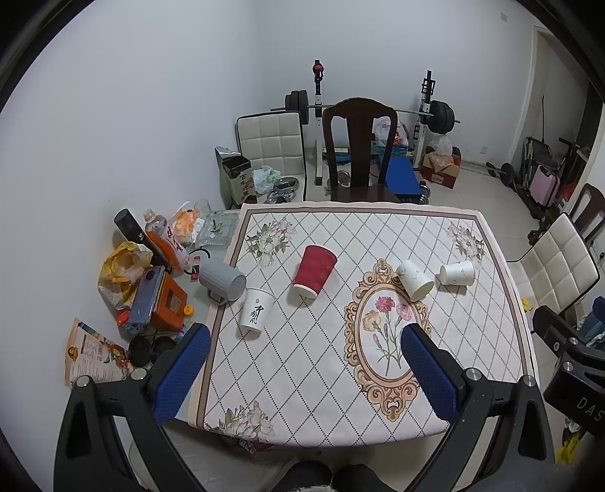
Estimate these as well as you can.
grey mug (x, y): 222,280
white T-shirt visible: no
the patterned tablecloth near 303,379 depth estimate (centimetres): 45.1
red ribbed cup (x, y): 316,271
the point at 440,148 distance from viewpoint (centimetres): 177.3
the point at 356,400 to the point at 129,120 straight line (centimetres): 95.1
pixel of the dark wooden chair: 359,151
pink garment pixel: not in frame
